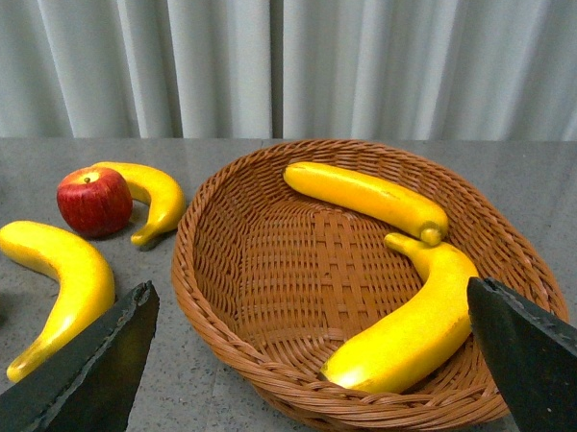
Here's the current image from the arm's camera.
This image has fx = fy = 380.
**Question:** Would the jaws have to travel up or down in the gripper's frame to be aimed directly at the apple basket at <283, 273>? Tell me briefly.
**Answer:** Shift down.

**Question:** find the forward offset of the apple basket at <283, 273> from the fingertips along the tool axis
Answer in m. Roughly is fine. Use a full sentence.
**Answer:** The gripper's remaining advance to be level with the apple basket at <283, 273> is 0.18 meters.

